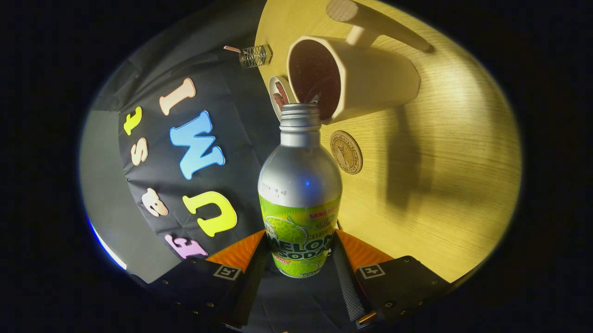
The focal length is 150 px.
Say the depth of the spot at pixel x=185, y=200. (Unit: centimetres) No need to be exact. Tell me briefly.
Estimated at 64 cm.
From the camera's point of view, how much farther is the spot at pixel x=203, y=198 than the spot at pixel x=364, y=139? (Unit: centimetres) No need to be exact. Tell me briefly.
Around 45 cm deeper.
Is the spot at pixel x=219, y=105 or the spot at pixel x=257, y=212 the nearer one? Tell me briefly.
It's the spot at pixel x=219, y=105.
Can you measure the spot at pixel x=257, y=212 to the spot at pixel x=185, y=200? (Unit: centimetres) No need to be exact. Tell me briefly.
About 43 cm.
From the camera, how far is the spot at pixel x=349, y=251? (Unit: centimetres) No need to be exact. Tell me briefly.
Roughly 10 cm.
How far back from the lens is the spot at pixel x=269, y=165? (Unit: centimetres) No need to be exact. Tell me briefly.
About 9 cm from the camera.
